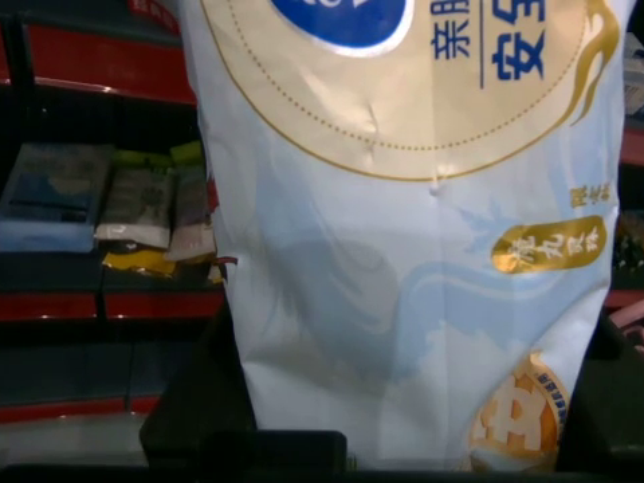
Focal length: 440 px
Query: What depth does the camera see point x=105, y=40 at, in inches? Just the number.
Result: 13.5
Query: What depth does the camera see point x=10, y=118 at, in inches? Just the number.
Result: 29.2
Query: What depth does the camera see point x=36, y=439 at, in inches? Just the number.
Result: 38.1
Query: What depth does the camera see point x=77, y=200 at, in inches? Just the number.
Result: 27.1
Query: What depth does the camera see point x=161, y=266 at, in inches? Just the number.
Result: 27.5
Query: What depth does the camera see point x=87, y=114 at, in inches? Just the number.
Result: 30.1
